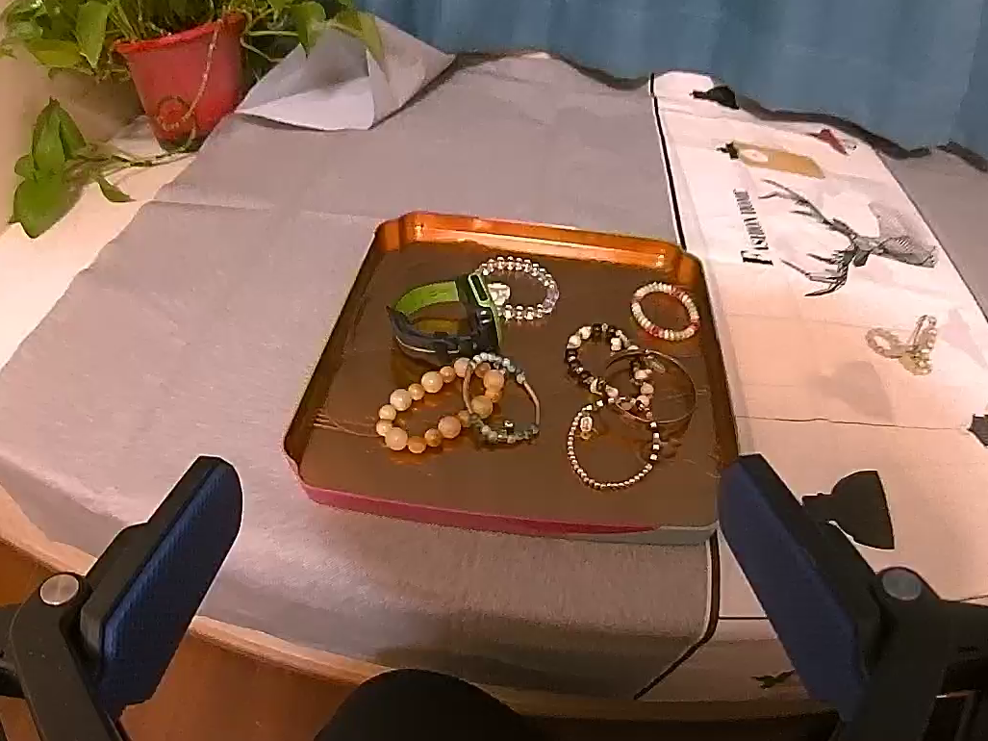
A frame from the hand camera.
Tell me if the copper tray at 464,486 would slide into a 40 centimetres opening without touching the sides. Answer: Yes.
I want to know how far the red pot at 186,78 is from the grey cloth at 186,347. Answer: 33.1 centimetres.
